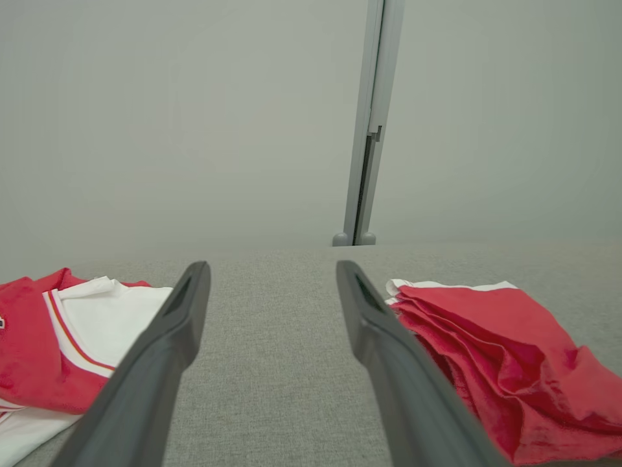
the surface at (181, 118) range from camera	67 cm.
Euclidean the surface at (389, 52)–the surface at (494, 419)	69 cm.
farthest of the surface at (23, 375) and the surface at (389, 52)	The surface at (389, 52).
the surface at (271, 370) depth value	26 cm.
the surface at (348, 215) distance to camera	84 cm.
